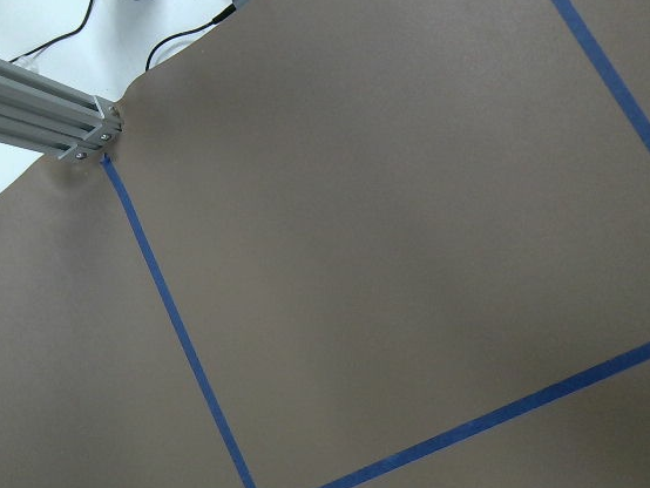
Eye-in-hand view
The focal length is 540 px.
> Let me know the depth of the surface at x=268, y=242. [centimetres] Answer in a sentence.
The z-distance from the camera to the surface at x=268, y=242 is 46.2 centimetres.
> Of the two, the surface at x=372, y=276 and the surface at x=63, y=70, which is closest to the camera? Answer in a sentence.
Looking at the surface at x=372, y=276 and the surface at x=63, y=70, the camera sits closer to the surface at x=372, y=276.
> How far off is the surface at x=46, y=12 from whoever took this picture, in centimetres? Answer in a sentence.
The estimated depth of the surface at x=46, y=12 from the camera is 71.2 centimetres.
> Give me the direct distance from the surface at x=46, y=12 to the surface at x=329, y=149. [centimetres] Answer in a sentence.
The segment joining the surface at x=46, y=12 and the surface at x=329, y=149 has a length of 50.7 centimetres.
